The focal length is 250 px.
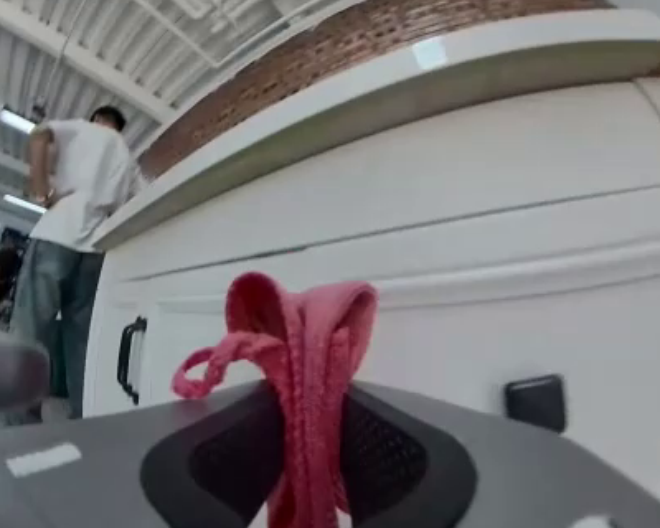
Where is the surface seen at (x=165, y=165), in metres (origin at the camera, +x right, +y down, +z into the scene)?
(-1.308, -0.780, 1.673)

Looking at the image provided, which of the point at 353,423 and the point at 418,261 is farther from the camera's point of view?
the point at 418,261

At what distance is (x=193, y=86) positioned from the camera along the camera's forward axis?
1.782m

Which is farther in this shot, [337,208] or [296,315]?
[337,208]

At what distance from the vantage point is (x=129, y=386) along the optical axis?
0.270 m

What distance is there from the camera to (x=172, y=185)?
27.1 cm

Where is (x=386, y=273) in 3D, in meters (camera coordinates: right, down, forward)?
(0.036, 0.006, 0.157)

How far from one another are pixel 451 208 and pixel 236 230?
19.7 centimetres

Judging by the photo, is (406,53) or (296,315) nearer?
(296,315)

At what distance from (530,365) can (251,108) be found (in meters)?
1.586

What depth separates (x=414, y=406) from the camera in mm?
73

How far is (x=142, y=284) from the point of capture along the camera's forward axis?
0.333m

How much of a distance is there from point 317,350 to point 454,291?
9.0 centimetres

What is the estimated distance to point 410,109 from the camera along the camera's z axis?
16.6 cm

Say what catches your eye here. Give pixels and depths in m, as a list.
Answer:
- cloth (299, 377): 0.086 m

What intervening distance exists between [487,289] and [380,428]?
9.8cm

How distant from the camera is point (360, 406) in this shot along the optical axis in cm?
8.1

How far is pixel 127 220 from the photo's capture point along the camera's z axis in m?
0.349
